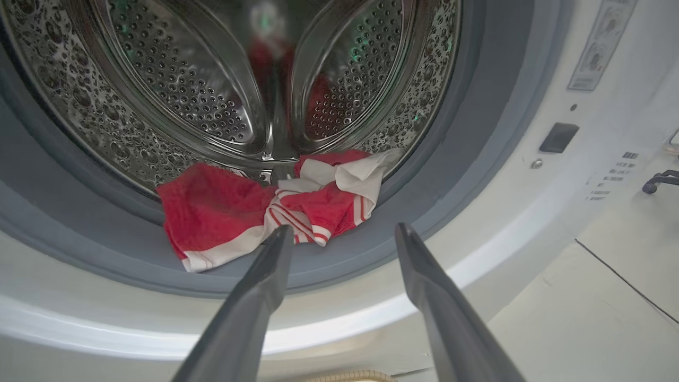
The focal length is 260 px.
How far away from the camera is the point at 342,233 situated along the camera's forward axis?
220 mm

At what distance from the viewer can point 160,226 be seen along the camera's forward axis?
19.5 centimetres

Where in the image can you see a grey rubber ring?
(339, 268)

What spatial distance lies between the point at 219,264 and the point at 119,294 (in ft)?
0.250

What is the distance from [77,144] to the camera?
181mm

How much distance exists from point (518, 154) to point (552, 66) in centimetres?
5.5

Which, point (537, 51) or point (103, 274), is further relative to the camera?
point (103, 274)

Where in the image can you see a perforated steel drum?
[181, 90]

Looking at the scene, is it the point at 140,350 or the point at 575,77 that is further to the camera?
the point at 140,350

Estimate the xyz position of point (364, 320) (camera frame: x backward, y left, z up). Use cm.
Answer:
(-25.5, -2.4, -11.4)

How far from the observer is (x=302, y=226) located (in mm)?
224

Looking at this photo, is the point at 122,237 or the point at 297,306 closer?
the point at 122,237

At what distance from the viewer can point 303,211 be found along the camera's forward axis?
0.231m

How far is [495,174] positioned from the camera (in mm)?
177

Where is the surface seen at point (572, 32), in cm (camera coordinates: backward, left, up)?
(-12.1, -11.5, 8.5)

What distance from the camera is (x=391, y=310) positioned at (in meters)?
0.252

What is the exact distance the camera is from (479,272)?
23.4 centimetres

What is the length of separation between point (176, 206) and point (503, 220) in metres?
0.265

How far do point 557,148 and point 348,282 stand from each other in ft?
0.622
